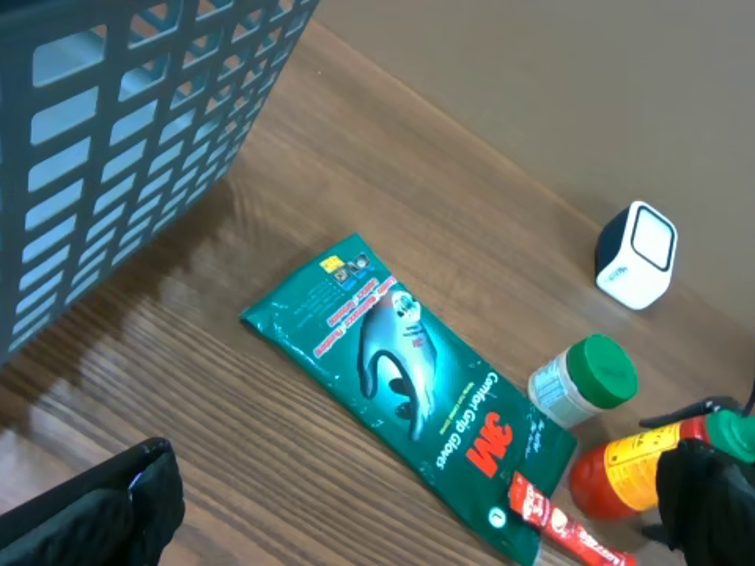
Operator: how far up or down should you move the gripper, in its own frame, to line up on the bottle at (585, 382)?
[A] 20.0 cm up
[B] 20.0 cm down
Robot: [B] 20.0 cm down
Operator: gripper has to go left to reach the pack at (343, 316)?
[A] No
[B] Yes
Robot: [B] Yes
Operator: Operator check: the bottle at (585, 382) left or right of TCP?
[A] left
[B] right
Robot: [B] right
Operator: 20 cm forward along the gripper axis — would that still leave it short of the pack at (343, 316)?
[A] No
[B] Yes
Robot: [B] Yes
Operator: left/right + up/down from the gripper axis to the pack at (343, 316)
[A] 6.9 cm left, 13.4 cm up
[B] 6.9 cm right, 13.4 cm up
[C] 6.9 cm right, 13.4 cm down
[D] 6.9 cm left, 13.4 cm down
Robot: [D] 6.9 cm left, 13.4 cm down
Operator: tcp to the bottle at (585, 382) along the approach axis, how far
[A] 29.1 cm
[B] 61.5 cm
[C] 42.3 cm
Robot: [A] 29.1 cm
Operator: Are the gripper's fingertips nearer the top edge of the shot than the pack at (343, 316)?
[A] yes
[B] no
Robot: [B] no
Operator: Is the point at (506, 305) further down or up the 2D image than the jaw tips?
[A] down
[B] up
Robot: [B] up
